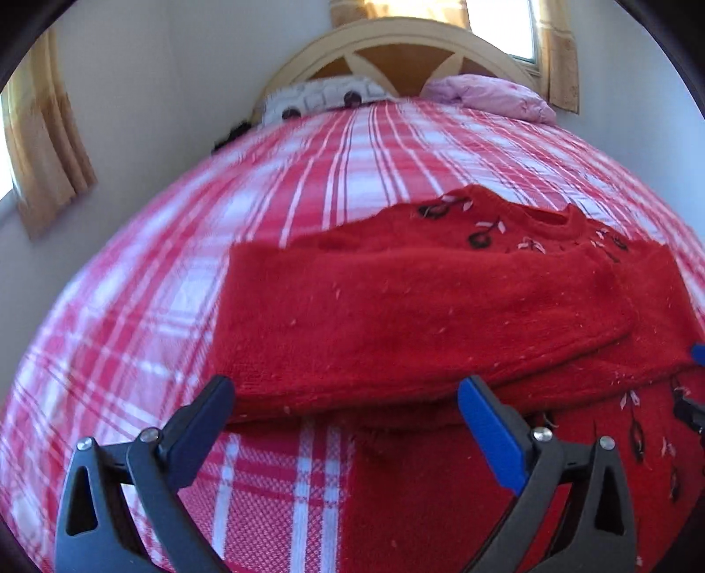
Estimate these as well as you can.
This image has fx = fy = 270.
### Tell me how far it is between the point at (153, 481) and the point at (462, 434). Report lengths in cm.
I get 12.3 cm.

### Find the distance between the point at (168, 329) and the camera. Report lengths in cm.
That's 19.1 cm.

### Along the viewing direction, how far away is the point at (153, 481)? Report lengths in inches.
Close to 1.6 in.

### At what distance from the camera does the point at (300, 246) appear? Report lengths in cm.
Around 21.7 cm.

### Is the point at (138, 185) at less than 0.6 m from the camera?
No

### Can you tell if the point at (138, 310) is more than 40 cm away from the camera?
No

